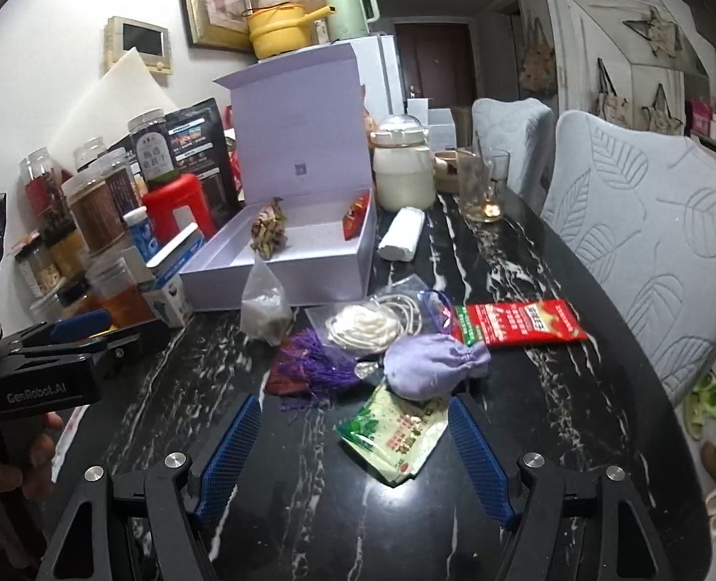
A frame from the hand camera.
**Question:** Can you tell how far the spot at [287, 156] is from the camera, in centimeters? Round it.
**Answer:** 46

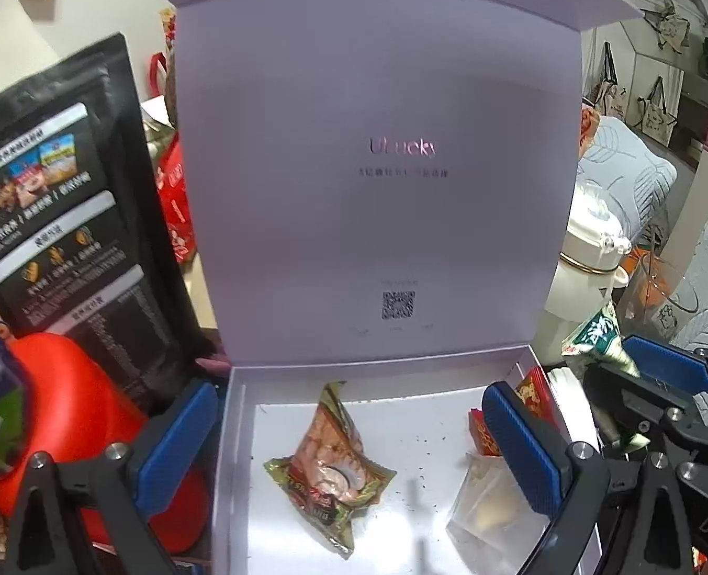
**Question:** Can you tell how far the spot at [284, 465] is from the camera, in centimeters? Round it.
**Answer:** 20

